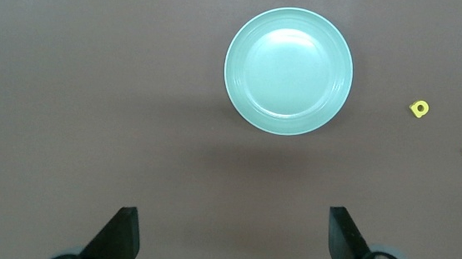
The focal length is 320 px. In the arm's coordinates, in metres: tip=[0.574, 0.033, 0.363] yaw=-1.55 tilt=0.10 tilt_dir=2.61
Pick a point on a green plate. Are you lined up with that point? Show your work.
Green plate: pixel (288, 62)
Spot straight below the gripper: (260, 92)
Error right in the image ≈ 0.046 m
Error up in the image ≈ 0.046 m
Image right, in the arm's axes = (cos(yaw), sin(yaw)) = (cos(-1.55), sin(-1.55)) = (0.021, -1.000)
Image up, in the arm's axes = (-sin(yaw), cos(yaw)) = (1.000, 0.021)
Move = error right * image right + error up * image up = 0.046 * (0.021, -1.000) + 0.046 * (1.000, 0.021) = (0.047, -0.045) m
Goal = tip + move = (0.574, 0.033) + (0.047, -0.045) = (0.621, -0.012) m
Distance to move = sqrt(0.047^2 + (-0.045)^2) = 0.065 m
Lined up (within 0.02 m)? 0.065 >= 0.02, so no
